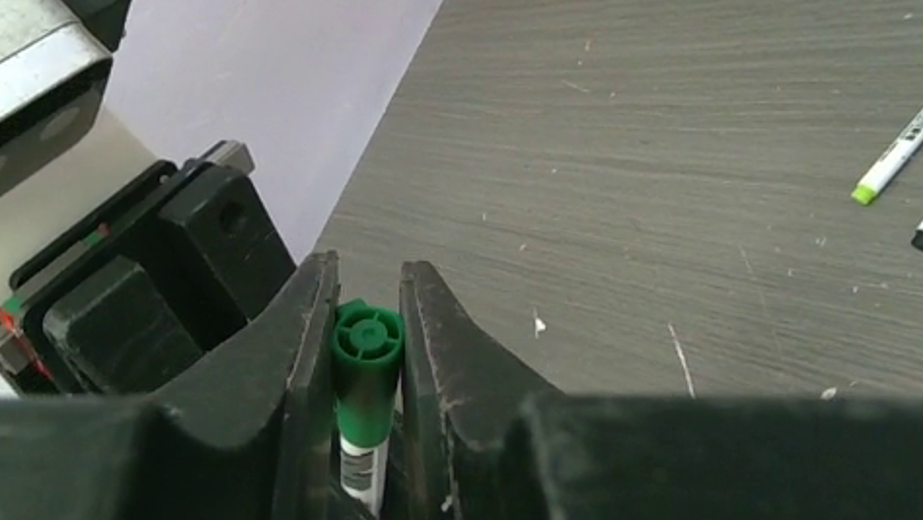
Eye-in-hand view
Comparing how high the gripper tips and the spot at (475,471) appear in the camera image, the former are higher.
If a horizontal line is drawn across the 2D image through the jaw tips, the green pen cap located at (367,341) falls below it.
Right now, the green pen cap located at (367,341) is 3.1 centimetres from the gripper tips.
